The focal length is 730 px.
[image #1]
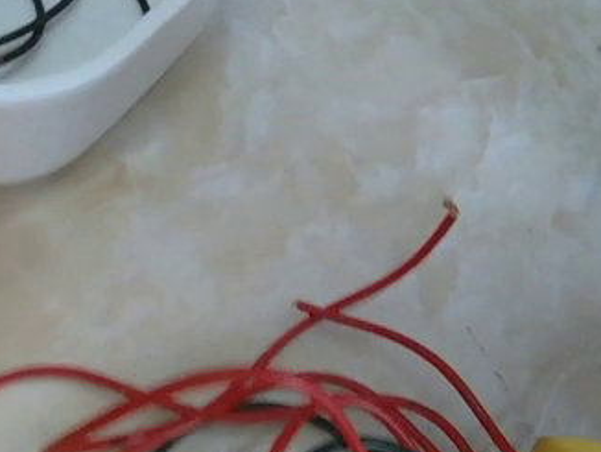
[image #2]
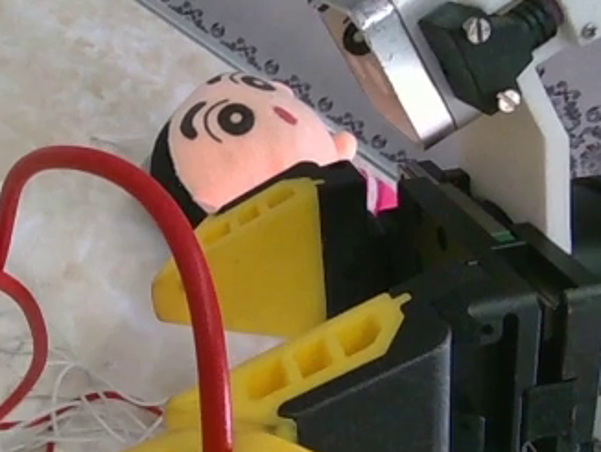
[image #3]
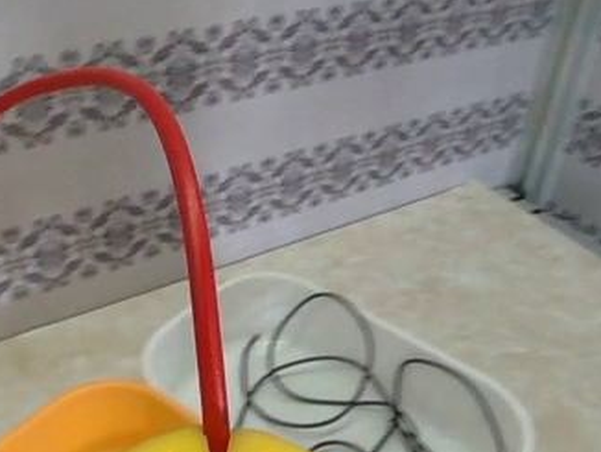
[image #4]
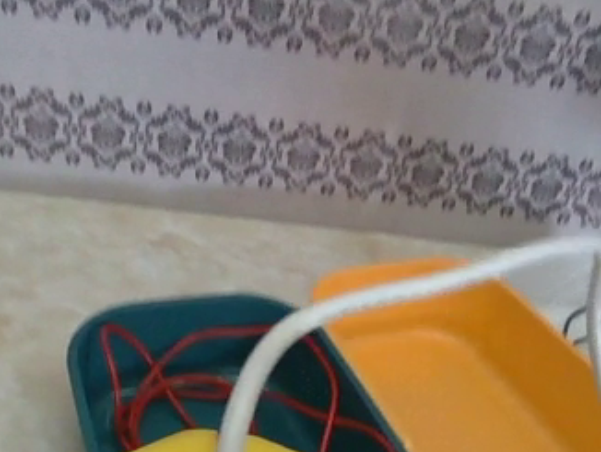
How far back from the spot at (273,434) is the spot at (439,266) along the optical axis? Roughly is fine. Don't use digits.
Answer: Eleven centimetres.
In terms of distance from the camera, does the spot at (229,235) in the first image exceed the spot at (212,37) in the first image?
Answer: No.
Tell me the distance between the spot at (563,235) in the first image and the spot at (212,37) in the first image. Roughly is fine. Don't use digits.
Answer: Fifteen centimetres.
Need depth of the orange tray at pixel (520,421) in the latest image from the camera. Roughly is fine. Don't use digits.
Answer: Fifty-three centimetres.
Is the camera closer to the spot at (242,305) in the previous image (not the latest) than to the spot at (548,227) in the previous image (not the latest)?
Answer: Yes.
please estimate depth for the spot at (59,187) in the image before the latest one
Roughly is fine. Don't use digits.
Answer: Fifty-four centimetres.
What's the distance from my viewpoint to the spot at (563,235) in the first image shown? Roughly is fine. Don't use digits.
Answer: Twenty-eight centimetres.
